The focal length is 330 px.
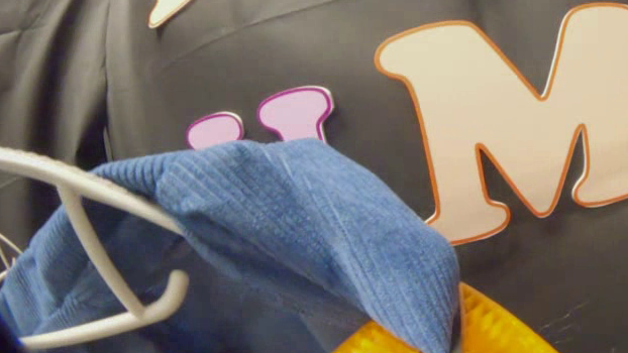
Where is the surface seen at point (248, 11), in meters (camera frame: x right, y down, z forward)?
(-0.125, -0.275, 0.438)

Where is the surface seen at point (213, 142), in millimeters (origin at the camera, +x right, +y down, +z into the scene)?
(-169, -57, 512)

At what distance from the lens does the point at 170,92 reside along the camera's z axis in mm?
537

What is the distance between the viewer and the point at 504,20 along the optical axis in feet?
0.943

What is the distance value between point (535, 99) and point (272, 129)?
344mm

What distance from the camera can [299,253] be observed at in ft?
0.412

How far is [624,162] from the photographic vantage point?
0.834 feet

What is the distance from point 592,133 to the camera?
267 millimetres

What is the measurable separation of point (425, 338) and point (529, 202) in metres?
0.319

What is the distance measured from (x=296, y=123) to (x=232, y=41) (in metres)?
0.192

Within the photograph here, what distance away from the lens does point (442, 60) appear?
325 millimetres

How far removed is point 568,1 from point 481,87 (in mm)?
179

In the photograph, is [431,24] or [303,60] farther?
[303,60]

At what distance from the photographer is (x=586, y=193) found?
286 mm

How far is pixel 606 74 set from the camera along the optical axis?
0.792ft

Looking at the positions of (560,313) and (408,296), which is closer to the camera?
(408,296)

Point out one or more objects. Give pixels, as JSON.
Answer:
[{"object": "white hanger", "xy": [84, 230]}, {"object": "blue garment", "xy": [295, 220]}]

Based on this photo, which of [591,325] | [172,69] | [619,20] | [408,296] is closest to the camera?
[408,296]
